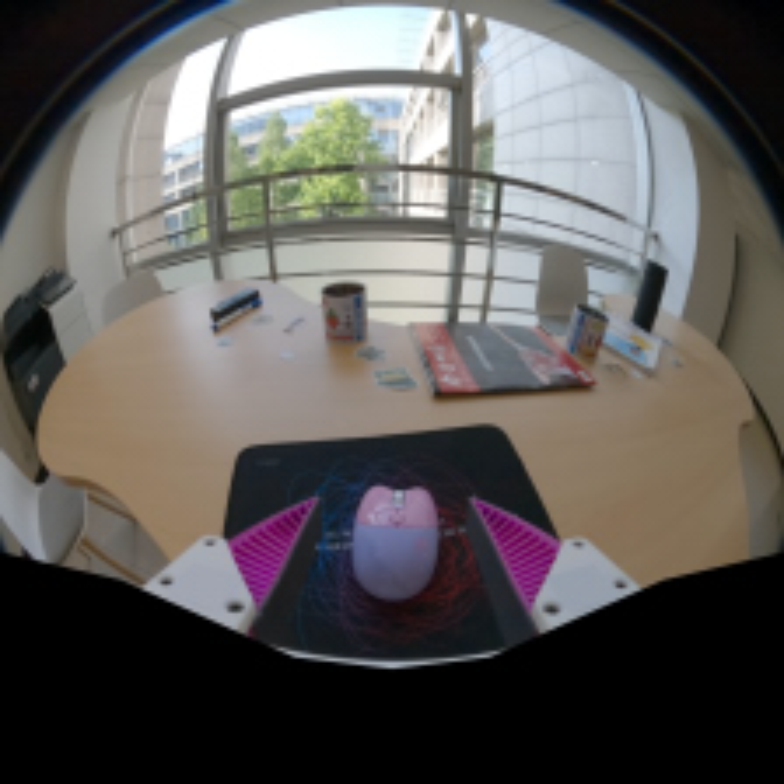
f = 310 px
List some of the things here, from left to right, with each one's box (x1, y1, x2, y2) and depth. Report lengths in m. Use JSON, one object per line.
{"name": "black mouse pad", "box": [224, 427, 556, 662], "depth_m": 0.183}
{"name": "small patterned can", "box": [322, 284, 368, 343], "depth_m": 0.458}
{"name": "pink computer mouse", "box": [354, 486, 438, 602], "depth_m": 0.204}
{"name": "small colorful card", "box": [374, 368, 416, 388], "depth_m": 0.419}
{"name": "red and gray book", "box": [410, 322, 595, 396], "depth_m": 0.456}
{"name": "white chair", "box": [536, 245, 588, 336], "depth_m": 1.310}
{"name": "small patterned can", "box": [567, 304, 609, 357], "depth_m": 0.455}

